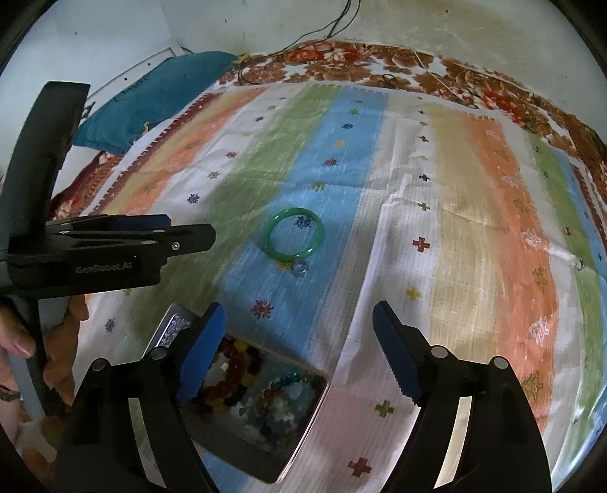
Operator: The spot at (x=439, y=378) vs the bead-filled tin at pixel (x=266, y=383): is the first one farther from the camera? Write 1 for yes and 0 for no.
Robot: 0
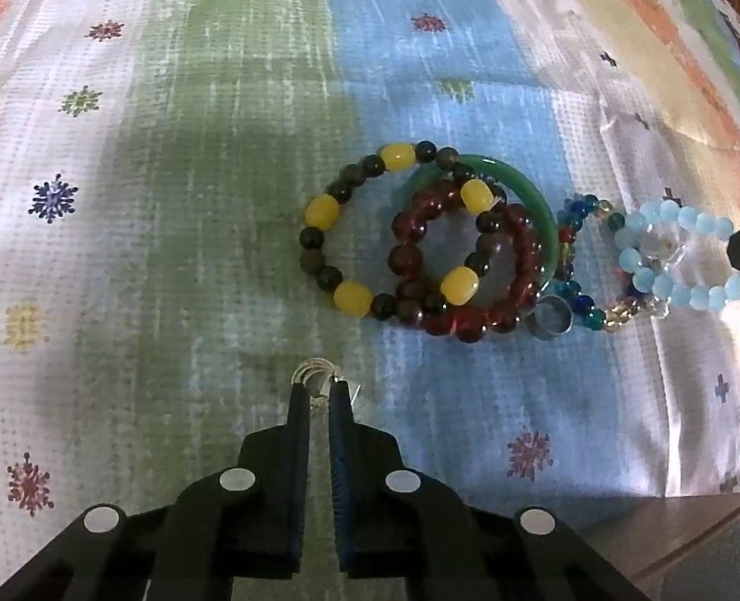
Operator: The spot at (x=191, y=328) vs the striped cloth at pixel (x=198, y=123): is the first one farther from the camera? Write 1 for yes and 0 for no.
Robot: 0
